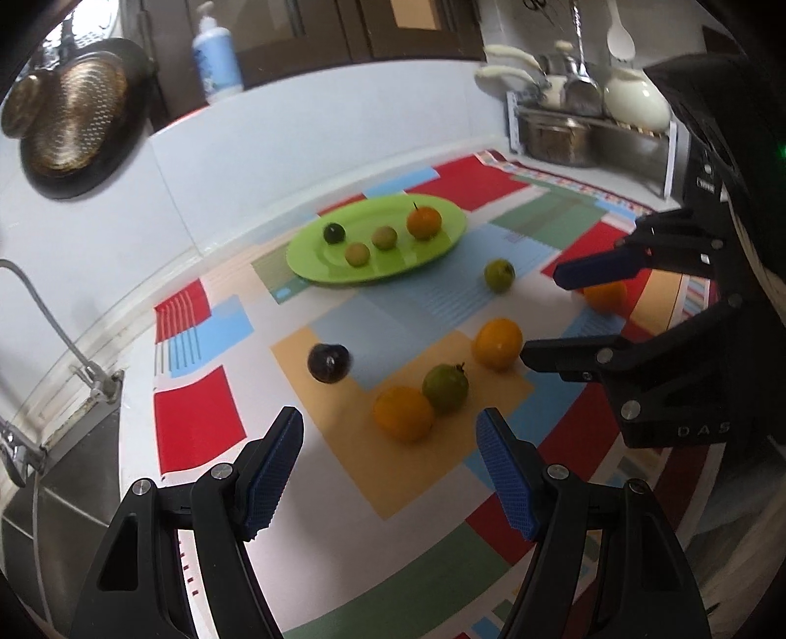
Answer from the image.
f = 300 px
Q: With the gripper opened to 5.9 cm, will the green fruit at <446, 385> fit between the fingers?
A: Yes
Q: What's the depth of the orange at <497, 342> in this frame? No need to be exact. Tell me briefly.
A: Close to 18 cm.
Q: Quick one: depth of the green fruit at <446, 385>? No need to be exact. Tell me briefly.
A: 17 cm, roughly.
